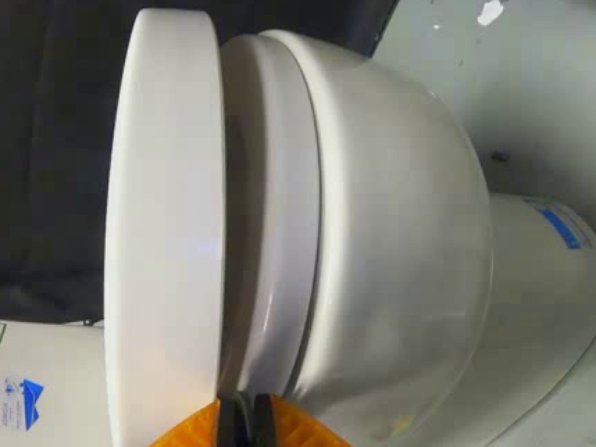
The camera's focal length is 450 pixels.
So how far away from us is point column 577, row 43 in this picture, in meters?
Around 0.441 m.
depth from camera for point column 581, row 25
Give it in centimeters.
Roughly 42.9 cm.
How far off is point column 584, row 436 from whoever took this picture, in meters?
Its depth is about 0.376 m.
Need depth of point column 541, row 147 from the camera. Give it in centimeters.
50.2 cm, roughly.
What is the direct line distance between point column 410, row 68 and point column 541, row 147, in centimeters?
Roughly 34.2 cm.
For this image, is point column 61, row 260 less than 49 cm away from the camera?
No
